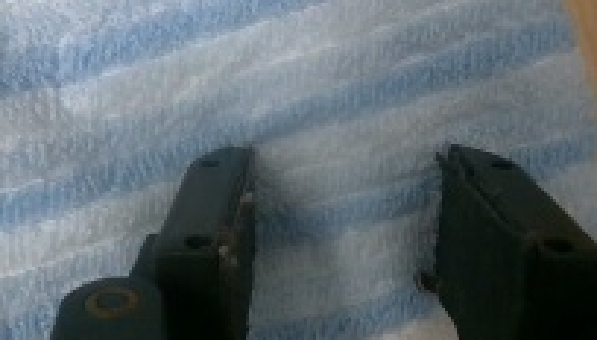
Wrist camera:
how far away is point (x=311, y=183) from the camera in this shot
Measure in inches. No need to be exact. roughly 5 in
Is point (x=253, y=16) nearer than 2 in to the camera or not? no
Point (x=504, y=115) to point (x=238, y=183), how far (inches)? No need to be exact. roughly 2 in
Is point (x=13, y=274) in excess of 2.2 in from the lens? yes
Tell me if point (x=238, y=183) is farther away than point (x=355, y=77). no
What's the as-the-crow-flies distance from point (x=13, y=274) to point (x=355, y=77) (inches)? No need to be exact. roughly 3 in
